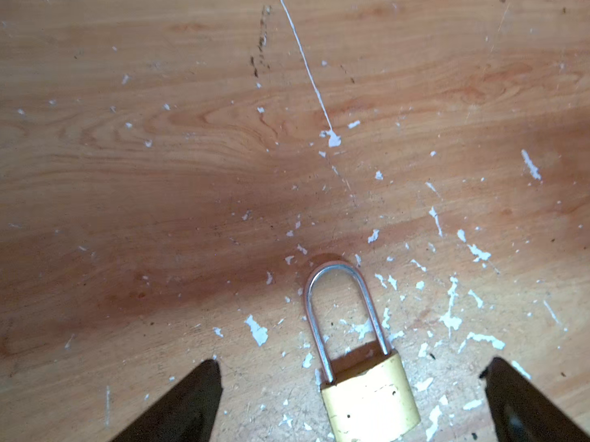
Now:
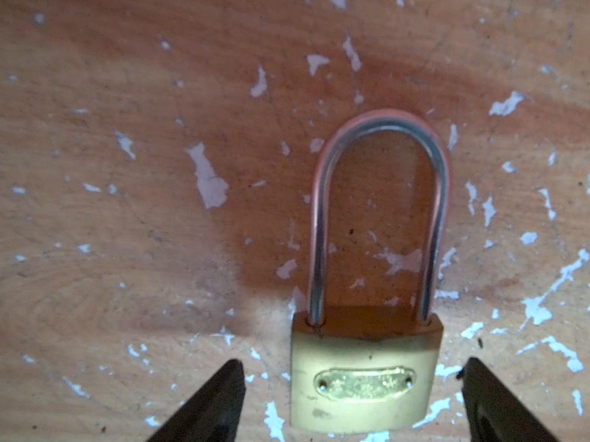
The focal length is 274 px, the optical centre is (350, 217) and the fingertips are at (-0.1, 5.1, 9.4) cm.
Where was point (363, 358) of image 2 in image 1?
[363, 389]
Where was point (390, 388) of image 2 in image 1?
[386, 402]
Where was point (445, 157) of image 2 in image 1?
[355, 270]
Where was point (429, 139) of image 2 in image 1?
[345, 266]
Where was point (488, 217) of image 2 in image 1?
[394, 285]
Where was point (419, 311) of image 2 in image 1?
[383, 350]
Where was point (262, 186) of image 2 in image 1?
[282, 321]
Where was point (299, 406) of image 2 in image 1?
out of view
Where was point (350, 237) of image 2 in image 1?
[333, 327]
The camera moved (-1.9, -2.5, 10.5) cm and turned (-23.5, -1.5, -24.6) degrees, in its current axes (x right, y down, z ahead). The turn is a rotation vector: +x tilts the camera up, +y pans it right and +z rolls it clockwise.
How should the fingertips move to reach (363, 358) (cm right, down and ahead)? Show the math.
Match in image 1: (363, 389)
Lens distortion: small
Corrected for the turn = (363, 389) rotated by (23.5, 1.5, 24.6) degrees = (327, 254)
Shift in y = 254 - 358 = -104 px
Pixels from centre = 254 - 217 = 37 px
Depth = (focal length · move down - pixels from centre · move ahead) / shift = (274 · (-2.5) - 37 · 10.5) / (-104) = (-685 - 388.5) / (-104) = -1073.5 / (-104) = 10.3 cm
Right of the camera ≈ 0.5 cm
Down from the camera ≈ 5.0 cm
Offset = (right, down, depth) - fingertips = (0.5, 5.0, 10.3) - (-0.1, 5.1, 9.4) = (0.6, -0.1, 0.9) cm
Is that point where the fingertips would close? maybe
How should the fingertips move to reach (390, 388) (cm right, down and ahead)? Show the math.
Match in image 1: (386, 402)
Lens distortion: small
Corrected for the turn = (386, 402) rotated by (23.5, 1.5, 24.6) degrees = (341, 271)
Shift in y = 271 - 388 = -117 px
Pixels from centre = 271 - 217 = 54 px
Depth = (focal length · move down - pixels from centre · move ahead) / shift = (274 · (-2.5) - 54 · 10.5) / (-117) = (-685 - 567) / (-117) = -1252 / (-117) = 10.7 cm
Right of the camera ≈ 1.5 cm
Down from the camera ≈ 6.3 cm
Offset = (right, down, depth) - fingertips = (1.5, 6.3, 10.7) - (-0.1, 5.1, 9.4) = (1.6, 1.2, 1.3) cm
Is that point where the fingertips would close? maybe
